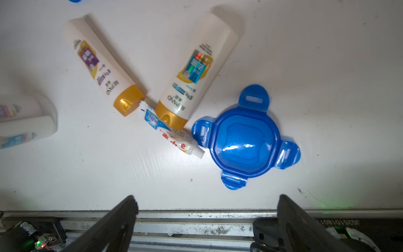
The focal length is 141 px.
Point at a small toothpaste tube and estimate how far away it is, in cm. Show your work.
Location: (172, 133)
Opposite edges: (142, 110), (202, 156)
Size in the image = √((202 − 142)² + (156 − 110)²) = 76 px
Physical size ≈ 10.1 cm
Distance from the camera = focal length × physical size / size in the image = 141 × 10.1 / 76 = 18.7 cm
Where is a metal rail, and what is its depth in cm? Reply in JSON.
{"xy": [195, 220], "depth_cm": 22.4}
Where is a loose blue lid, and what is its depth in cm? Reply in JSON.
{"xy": [246, 137], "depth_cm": 17.3}
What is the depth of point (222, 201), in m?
0.208
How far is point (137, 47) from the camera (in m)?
0.186
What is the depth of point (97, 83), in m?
0.184
